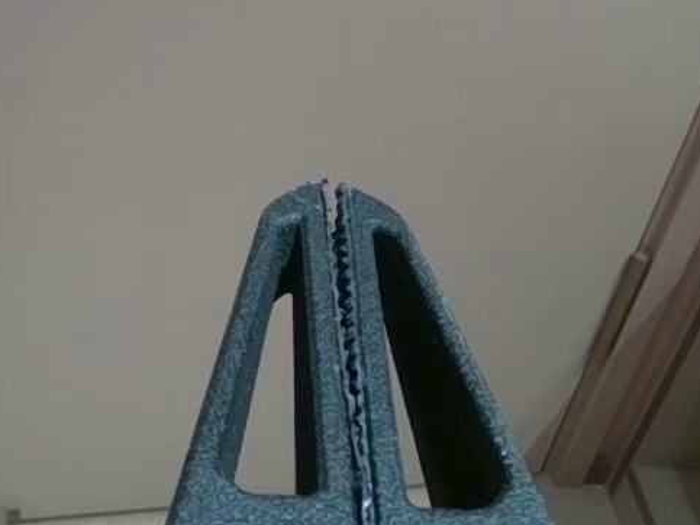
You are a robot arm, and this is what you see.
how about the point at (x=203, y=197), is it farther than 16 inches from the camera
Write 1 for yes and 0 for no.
1

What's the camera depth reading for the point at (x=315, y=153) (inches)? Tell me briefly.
The camera is 27.8 inches from the point at (x=315, y=153).

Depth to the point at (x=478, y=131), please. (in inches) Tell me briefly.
28.8 inches.

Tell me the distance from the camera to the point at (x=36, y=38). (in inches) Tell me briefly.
About 23.3 inches from the camera.

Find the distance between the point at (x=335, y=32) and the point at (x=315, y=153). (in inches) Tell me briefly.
Somewhere around 3.8 inches.

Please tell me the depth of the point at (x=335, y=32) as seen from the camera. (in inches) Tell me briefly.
I'd estimate 25.5 inches.

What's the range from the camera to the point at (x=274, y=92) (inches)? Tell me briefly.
The depth is 26.1 inches.

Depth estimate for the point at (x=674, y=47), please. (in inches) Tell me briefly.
That's 28.7 inches.

